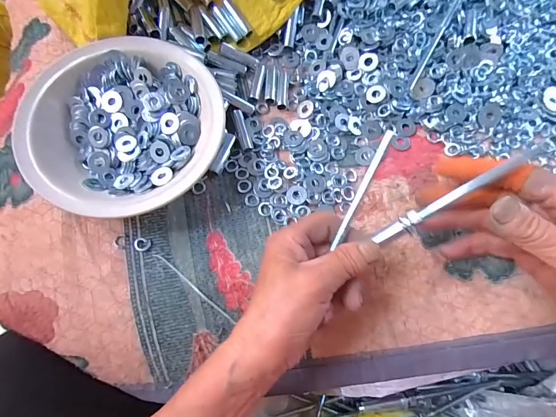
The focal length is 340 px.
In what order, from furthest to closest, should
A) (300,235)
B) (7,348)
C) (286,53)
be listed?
(286,53), (7,348), (300,235)

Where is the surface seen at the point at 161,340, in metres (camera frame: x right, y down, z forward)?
(-0.099, 0.111, 0.279)

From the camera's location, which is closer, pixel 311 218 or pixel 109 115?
pixel 311 218

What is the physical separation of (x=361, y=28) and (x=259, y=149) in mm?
162

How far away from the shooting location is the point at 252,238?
0.988 ft

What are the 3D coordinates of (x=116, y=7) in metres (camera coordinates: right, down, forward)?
(-0.145, -0.181, 0.293)

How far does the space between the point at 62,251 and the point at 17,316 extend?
0.063 metres

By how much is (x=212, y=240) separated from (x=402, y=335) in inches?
7.20

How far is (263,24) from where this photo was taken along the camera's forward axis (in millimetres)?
346

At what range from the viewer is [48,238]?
27.9cm

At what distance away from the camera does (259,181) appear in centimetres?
31.9

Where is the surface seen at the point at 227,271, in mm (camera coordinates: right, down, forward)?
(-44, 54, 289)

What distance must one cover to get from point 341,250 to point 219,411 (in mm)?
132

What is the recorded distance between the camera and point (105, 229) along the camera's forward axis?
0.289m

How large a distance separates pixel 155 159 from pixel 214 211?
0.070m

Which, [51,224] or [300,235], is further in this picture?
[51,224]

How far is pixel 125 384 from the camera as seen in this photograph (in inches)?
11.31

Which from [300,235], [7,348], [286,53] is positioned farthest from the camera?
[286,53]

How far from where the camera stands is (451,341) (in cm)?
29.8

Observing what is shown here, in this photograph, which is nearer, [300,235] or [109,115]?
[300,235]

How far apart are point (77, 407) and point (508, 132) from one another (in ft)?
1.727

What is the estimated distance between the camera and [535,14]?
1.206ft

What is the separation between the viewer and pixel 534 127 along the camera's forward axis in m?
0.342
